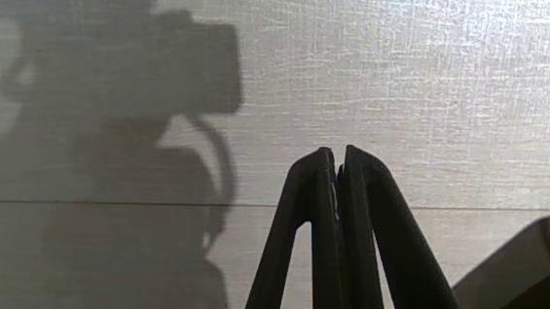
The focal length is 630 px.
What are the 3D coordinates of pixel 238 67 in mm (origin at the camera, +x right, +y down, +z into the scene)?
(-24, -58, 424)

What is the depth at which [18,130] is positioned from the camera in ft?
1.457

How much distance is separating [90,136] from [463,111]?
258 mm

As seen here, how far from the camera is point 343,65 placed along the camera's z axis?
0.423 metres

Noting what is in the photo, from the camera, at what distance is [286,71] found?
42.5 cm

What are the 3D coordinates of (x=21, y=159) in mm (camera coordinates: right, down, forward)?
(-180, 4, 452)

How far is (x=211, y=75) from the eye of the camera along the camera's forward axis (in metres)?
0.427

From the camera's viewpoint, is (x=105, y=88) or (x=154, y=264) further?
(x=154, y=264)

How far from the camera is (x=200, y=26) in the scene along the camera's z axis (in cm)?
41.6

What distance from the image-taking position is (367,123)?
0.437m

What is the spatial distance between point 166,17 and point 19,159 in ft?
0.491

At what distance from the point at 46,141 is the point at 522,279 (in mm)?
365

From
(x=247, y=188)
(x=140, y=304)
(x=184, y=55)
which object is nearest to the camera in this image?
(x=184, y=55)

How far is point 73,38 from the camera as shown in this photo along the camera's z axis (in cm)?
42.1

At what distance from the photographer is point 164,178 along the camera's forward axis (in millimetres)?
453

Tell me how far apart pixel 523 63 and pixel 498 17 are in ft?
0.117

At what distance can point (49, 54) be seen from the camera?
1.395 ft

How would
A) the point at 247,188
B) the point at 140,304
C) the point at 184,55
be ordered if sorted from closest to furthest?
1. the point at 184,55
2. the point at 247,188
3. the point at 140,304

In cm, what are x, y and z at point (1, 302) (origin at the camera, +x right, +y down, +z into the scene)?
(-21.7, 11.8, 49.5)

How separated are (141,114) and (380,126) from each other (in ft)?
0.538

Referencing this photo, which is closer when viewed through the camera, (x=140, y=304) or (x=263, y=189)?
(x=263, y=189)

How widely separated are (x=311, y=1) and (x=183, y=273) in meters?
0.222
